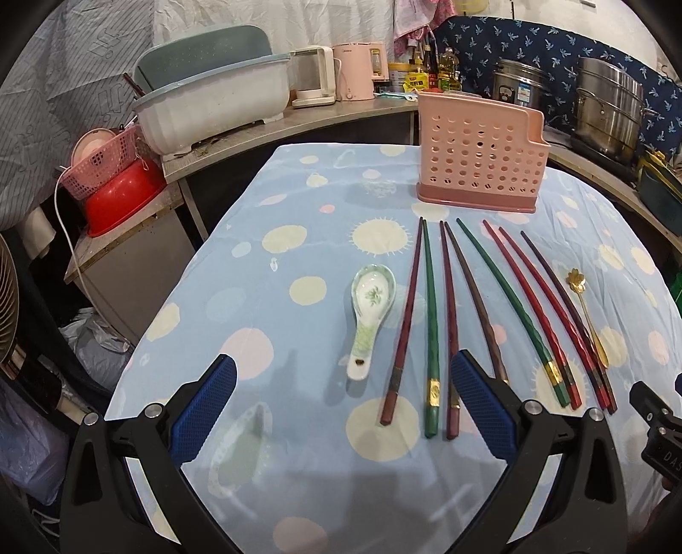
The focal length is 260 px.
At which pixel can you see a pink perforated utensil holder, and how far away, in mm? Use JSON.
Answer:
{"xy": [481, 166], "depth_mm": 274}

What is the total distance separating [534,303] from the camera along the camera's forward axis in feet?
0.629

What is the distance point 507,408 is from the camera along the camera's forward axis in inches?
2.55

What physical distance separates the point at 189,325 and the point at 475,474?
25.3 centimetres

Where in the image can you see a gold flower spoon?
(586,315)

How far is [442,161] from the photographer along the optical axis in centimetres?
28.8

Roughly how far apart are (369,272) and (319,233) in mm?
89

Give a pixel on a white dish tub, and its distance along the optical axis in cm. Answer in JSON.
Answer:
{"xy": [212, 111], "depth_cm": 45.2}

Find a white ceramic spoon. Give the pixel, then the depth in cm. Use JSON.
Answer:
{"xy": [368, 313], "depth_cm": 20.8}

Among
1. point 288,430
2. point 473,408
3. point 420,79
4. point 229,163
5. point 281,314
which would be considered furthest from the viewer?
point 420,79

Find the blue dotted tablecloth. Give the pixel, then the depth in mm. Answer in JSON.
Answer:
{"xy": [272, 324], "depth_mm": 207}

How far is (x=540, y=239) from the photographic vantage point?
0.841 ft

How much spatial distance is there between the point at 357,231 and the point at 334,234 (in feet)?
0.083

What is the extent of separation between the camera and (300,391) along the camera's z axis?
16.4cm

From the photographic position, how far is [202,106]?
1.402 ft

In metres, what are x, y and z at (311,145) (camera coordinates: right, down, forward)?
(-0.062, -0.269, 0.487)

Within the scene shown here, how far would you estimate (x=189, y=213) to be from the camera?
0.511 metres

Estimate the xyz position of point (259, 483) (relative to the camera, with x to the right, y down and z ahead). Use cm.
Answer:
(-4.9, 12.5, 11.6)

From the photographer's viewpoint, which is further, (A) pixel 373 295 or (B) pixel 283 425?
(A) pixel 373 295

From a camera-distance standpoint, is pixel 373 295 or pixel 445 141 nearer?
pixel 373 295

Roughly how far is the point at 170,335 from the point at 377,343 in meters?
0.184

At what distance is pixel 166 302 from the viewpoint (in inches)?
9.09
